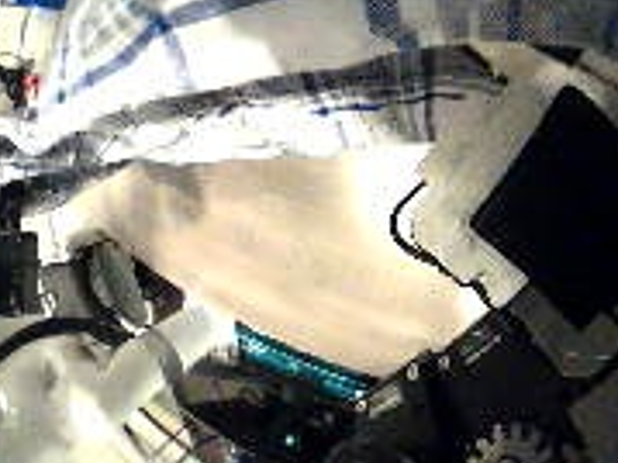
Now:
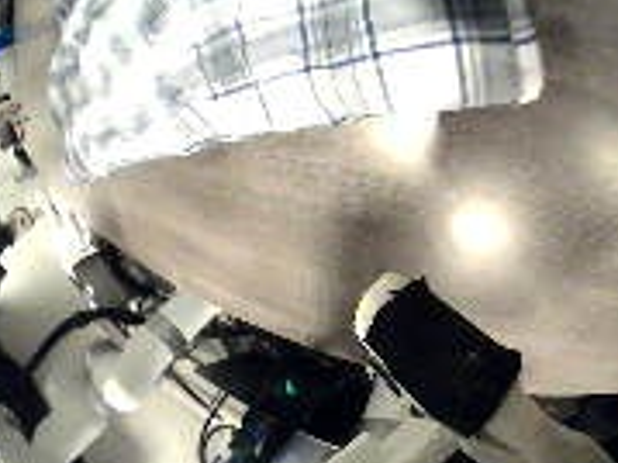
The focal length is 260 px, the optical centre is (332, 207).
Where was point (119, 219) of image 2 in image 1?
[143, 207]
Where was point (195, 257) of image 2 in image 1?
[248, 255]
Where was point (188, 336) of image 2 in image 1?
[184, 363]
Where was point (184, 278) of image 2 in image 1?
[214, 285]
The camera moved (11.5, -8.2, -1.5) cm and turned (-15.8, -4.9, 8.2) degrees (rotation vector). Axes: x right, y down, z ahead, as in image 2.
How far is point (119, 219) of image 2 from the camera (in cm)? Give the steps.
In image 1: (143, 207)
Lens distortion: too large to triangulate
Estimated depth ≈ 39.3 cm
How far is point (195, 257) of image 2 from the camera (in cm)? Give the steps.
In image 1: (248, 255)
Lens distortion: too large to triangulate
Estimated depth ≈ 32.1 cm
